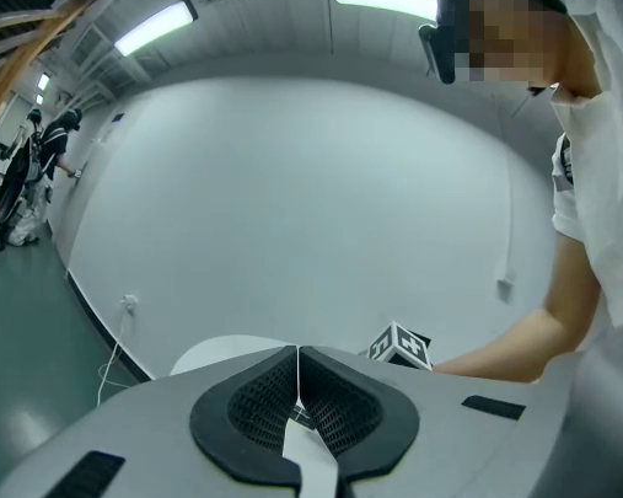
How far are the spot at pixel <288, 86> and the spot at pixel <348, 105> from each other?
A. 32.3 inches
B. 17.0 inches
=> B.
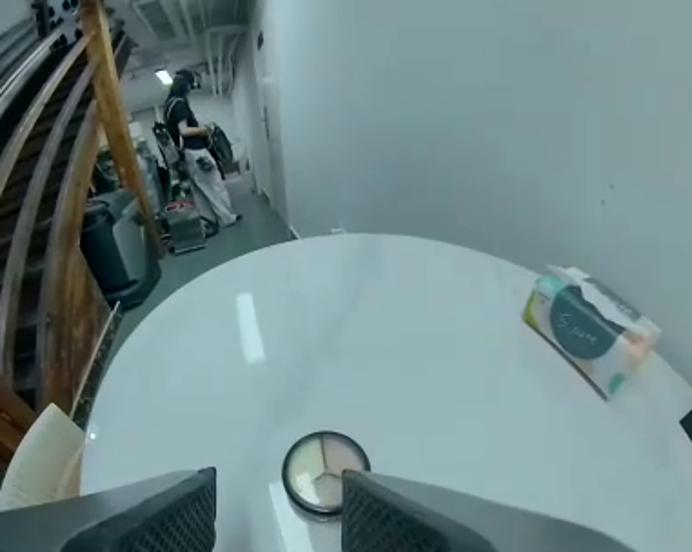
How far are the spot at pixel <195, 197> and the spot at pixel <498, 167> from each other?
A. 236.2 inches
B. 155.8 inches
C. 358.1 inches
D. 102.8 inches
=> D.
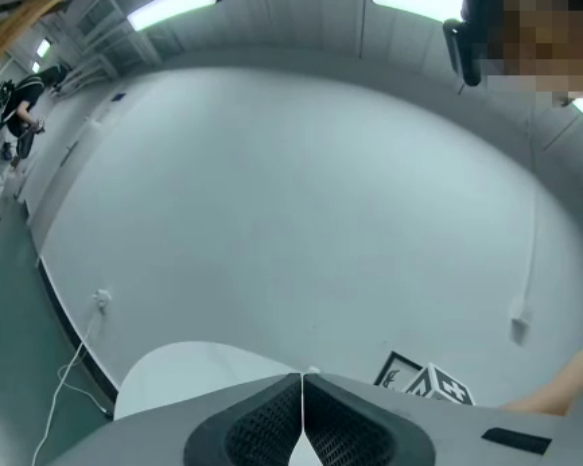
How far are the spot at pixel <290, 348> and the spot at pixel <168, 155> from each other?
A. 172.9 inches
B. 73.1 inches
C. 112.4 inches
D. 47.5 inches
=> D.
